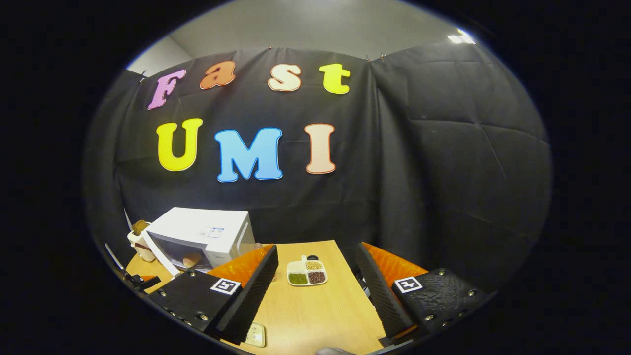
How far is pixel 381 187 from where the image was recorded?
76.7cm

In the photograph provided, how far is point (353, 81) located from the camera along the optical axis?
787 mm

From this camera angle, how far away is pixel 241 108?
2.195 ft

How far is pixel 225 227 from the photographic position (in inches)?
17.94

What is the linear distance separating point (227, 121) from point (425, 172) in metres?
0.98

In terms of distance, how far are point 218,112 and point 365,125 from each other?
0.81 metres

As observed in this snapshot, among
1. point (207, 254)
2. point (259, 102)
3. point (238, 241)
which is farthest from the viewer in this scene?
point (259, 102)

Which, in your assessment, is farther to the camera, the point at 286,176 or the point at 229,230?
the point at 286,176

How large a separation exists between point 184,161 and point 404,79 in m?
1.29

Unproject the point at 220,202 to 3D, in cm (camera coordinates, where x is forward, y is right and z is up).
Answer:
(72.1, -50.7, -12.8)

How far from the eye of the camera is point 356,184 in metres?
0.87

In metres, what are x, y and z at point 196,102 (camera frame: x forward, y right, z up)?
(0.573, -0.661, 0.490)

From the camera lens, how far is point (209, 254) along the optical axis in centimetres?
32.2

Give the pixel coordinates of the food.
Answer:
(191, 259)

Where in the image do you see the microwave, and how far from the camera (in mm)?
(202, 236), 368 mm

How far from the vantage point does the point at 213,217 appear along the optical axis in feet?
1.65

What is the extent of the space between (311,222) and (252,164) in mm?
473

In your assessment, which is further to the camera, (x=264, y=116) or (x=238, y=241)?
(x=264, y=116)

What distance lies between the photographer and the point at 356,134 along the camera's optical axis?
83.6 centimetres
